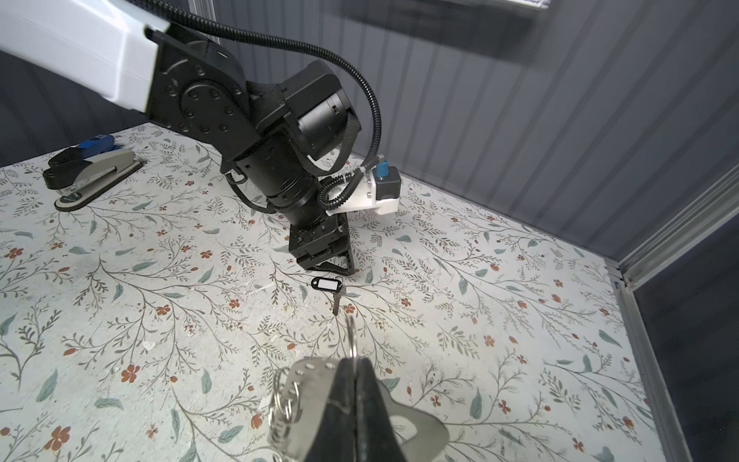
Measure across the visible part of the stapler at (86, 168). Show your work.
True span ≈ 10.2 cm
Endpoints: (72, 147), (103, 192)
Apparent span = √((103 − 72)² + (192 − 147)²) = 55 px
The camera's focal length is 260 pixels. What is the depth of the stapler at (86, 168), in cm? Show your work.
Distance from the camera = focal length × true span ÷ apparent span = 260 × 10.2 ÷ 55 = 48.2 cm
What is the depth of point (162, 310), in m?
0.346
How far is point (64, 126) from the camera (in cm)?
58.7
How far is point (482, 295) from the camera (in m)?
0.436
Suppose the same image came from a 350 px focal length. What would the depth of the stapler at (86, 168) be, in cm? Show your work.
Distance from the camera = focal length × true span ÷ apparent span = 350 × 10.2 ÷ 55 = 64.9 cm
